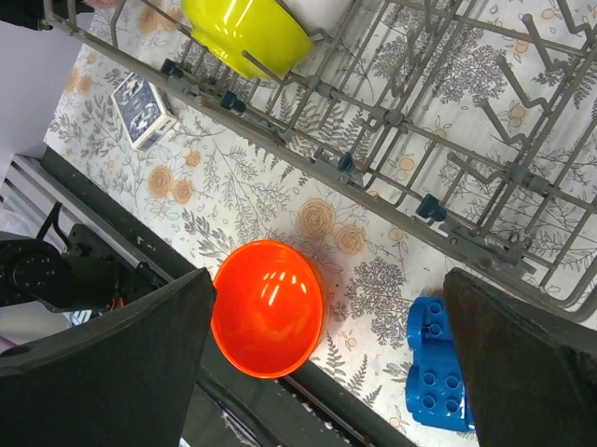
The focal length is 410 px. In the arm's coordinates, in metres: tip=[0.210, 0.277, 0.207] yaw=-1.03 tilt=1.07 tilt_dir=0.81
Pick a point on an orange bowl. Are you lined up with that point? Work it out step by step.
Orange bowl: at (271, 300)
Spot straight below the gripper: (440, 279)
Error right in the picture ≈ -0.141 m
Error up in the picture ≈ -0.017 m
Picture right, in the arm's axes = (cos(yaw), sin(yaw)) = (cos(-1.03), sin(-1.03)) = (0.515, -0.857)
Picture up, in the arm's axes = (-sin(yaw), cos(yaw)) = (0.857, 0.515)
Move = error right × picture right + error up × picture up = -0.141 × (0.515, -0.857) + (-0.017) × (0.857, 0.515) = (-0.087, 0.112) m
Goal = tip + move = (0.210, 0.277) + (-0.087, 0.112) = (0.123, 0.389) m
Distance to move = √((-0.087)² + 0.112²) = 0.142 m
Lined up (within 0.02 m)? 0.142 ≥ 0.02, so no
